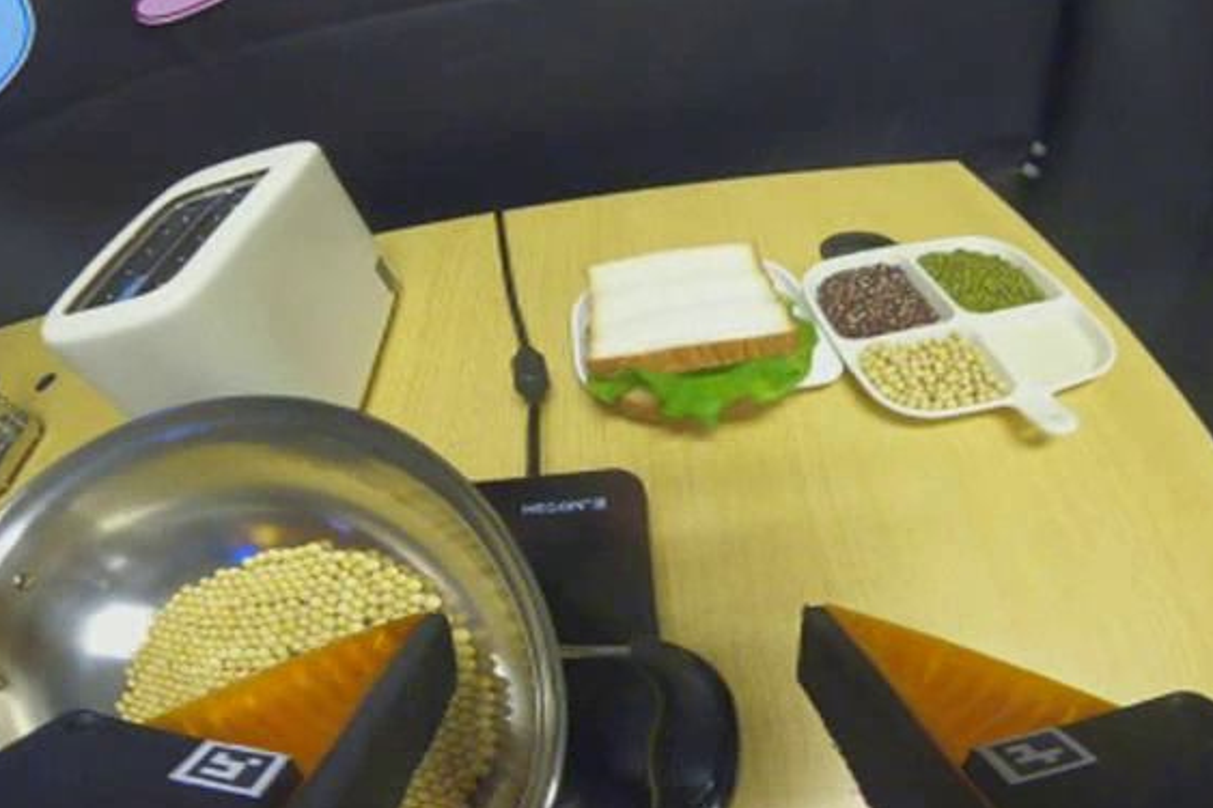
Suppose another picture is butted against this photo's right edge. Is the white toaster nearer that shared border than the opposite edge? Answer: no
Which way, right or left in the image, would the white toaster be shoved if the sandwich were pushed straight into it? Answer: left
